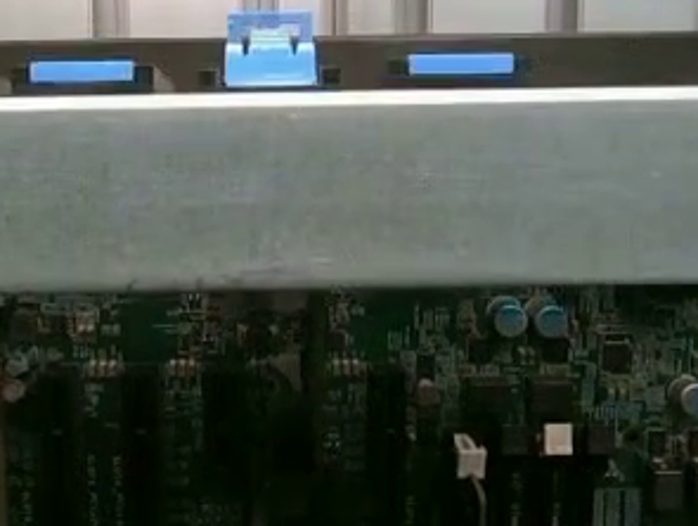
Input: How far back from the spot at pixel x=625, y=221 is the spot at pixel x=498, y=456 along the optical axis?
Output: 14.5 centimetres
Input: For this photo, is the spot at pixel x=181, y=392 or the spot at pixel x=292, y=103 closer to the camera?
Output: The spot at pixel x=292, y=103
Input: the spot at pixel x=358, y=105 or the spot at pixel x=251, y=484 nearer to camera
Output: The spot at pixel x=358, y=105
